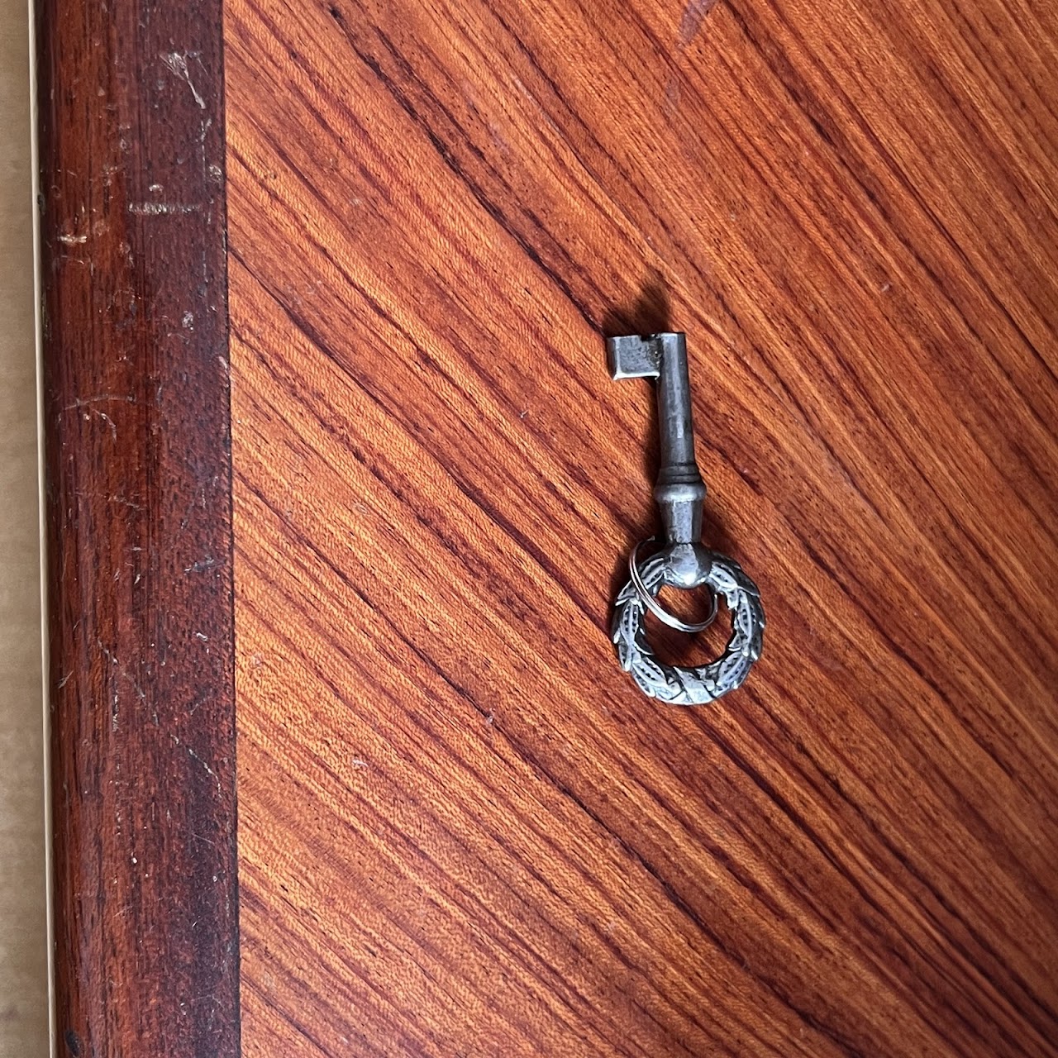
Q: distance the spot at <526, 402> and the metal keyring at <658, 605>
A: 4.2 cm
Q: In this picture, how far from the camera is the metal keyring?
A: 26.9 cm
Q: So how far away from us is the spot at <993, 848> in this picture?
A: 29.2 cm
Q: For this image, determine the depth of the spot at <793, 121>.
A: 27.0 cm
Q: How far from the camera would you say the spot at <789, 143> is?
A: 27.0 cm
